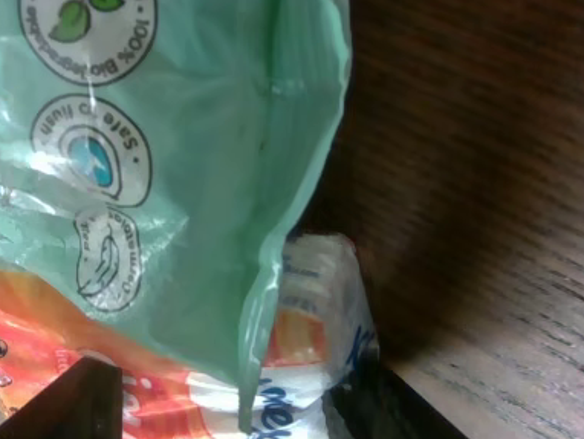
wrist cam says up or down from the gripper axis for the snack bag near <28, 334>?
up

Lateral offset direction of the snack bag near <28, 334> relative to the TCP: left or right?
left

Give the depth of the snack bag near <28, 334> relative to the camera. Use cm. Number only.
8.9

